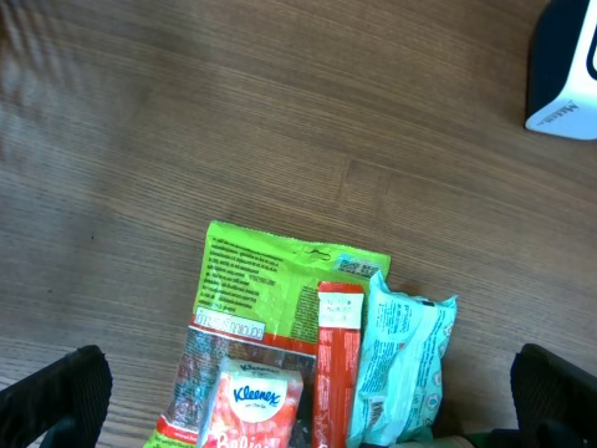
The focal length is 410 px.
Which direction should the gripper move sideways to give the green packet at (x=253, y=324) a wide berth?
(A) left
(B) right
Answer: B
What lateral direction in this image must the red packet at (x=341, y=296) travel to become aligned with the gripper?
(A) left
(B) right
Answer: A
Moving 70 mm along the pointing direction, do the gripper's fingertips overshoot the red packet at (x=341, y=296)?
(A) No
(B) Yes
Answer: A
